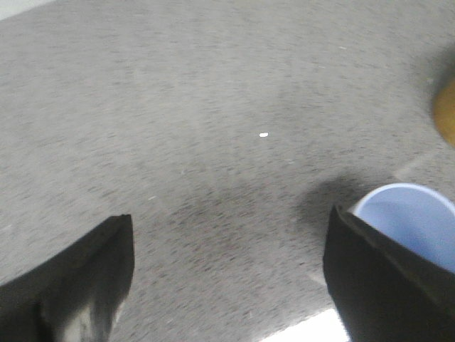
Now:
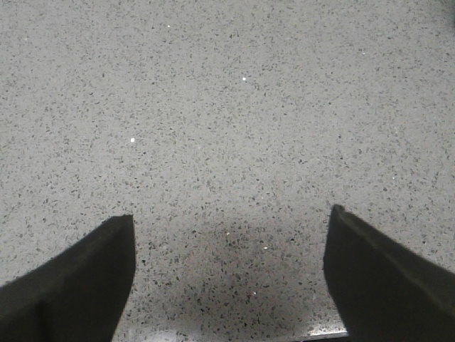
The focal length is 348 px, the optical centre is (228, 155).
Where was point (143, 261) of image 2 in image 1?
out of view
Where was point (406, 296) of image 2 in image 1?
on the gripper
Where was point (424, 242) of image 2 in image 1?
out of view
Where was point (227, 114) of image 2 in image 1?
out of view
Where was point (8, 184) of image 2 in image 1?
out of view
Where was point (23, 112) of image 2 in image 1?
out of view
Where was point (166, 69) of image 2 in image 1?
out of view
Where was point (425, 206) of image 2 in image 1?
out of view
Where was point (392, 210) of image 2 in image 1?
out of view
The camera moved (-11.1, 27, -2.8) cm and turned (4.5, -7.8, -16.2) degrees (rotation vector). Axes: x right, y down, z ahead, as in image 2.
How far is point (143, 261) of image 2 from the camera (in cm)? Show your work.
Same point in image 1: out of view, so can't triangulate
Depth by eye: about 26.2 cm
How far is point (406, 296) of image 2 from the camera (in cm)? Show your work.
Same point in image 1: it moves with the camera, so can't triangulate
Depth by eye: about 7.4 cm
